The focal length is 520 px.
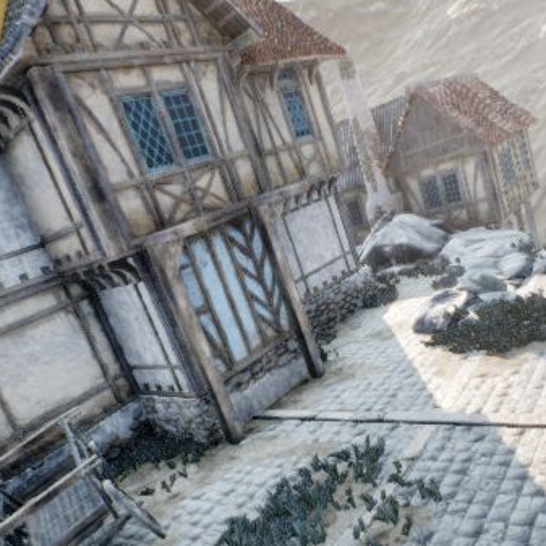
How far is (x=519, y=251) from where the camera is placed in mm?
14586

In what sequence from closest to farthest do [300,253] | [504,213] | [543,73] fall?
[300,253], [504,213], [543,73]

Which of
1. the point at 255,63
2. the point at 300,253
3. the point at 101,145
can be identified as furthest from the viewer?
the point at 300,253

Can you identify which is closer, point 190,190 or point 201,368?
point 201,368

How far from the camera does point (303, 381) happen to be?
1144 cm

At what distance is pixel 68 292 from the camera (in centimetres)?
1051

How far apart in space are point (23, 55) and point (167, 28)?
3.29 m

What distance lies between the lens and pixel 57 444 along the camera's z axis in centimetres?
976

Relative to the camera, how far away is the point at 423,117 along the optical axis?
2109 centimetres

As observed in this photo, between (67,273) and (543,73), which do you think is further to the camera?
(543,73)

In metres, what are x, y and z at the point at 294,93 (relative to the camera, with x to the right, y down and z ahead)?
(0.59, -4.65, 14.16)

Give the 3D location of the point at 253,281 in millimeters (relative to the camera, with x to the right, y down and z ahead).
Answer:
(-389, 214, 11036)

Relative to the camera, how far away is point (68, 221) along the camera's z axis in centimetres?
933

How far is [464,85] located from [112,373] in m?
20.8

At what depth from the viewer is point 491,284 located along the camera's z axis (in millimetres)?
12308

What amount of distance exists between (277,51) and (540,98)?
54173mm

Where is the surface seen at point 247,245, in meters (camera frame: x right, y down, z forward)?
(-0.52, -0.53, 11.05)

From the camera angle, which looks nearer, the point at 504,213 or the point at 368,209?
the point at 504,213

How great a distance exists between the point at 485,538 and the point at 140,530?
17.0ft

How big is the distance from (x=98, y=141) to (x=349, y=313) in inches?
345

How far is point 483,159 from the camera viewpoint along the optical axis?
2032 cm

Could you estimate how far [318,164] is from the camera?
14.5 meters

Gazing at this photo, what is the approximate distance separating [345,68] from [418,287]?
36.4ft
